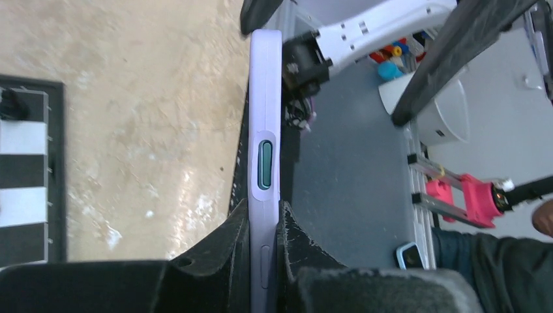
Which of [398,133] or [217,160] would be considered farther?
[398,133]

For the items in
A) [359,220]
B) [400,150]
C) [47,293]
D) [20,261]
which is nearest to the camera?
[47,293]

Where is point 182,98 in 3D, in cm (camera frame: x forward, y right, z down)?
(42.9, -15.1, -9.2)

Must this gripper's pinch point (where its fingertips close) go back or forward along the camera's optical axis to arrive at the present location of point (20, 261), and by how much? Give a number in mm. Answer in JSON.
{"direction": "forward", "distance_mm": 110}

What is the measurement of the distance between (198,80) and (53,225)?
0.279 metres

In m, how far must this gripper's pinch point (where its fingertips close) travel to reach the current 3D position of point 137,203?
0.268

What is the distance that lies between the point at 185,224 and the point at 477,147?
252.9 cm

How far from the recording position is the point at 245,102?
0.500 m

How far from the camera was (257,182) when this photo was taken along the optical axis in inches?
4.04

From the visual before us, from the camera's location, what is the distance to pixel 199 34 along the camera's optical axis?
48.3 centimetres

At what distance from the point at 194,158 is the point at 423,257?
0.608 m

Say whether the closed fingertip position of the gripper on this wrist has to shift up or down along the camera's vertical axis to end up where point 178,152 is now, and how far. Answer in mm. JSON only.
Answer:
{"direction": "up", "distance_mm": 33}

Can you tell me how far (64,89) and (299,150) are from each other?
1.203 ft

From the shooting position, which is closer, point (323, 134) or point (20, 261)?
point (20, 261)

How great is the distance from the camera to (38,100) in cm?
30.1

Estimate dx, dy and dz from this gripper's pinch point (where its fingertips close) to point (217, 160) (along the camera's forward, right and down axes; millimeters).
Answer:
(287, -90, -22)

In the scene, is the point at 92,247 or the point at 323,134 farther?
the point at 323,134

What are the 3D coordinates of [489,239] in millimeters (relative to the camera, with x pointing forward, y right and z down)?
(950, 715, 277)

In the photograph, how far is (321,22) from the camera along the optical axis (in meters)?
0.713

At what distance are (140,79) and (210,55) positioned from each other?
134 mm

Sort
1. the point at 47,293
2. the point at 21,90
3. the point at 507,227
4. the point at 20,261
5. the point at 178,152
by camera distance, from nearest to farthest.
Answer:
1. the point at 47,293
2. the point at 20,261
3. the point at 21,90
4. the point at 178,152
5. the point at 507,227

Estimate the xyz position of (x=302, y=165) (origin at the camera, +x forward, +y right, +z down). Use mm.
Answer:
(531, 42, 12)

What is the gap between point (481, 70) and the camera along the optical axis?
2411mm

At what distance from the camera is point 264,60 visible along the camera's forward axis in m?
0.100

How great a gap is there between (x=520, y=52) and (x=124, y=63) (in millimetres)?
2933

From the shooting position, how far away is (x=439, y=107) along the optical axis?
112.4 centimetres

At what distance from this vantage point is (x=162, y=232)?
358mm
